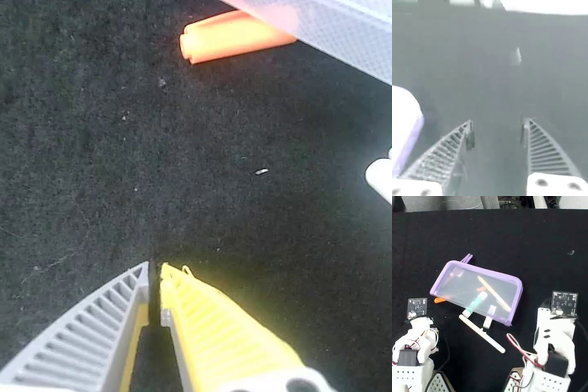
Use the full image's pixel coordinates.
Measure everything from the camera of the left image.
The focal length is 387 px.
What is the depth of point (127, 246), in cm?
14.0
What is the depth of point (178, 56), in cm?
14.6
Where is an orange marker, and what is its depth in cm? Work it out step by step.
Location: (234, 37)
Endpoints: (180, 44), (271, 25)
Span in pixels = √((271 − 180)² + (44 − 25)²) = 93 px
Real span ≈ 3.4 cm
Depth = focal length × real span ÷ span in pixels = 387 × 3.4 ÷ 93 = 14.1 cm
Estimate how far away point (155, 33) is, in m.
0.147
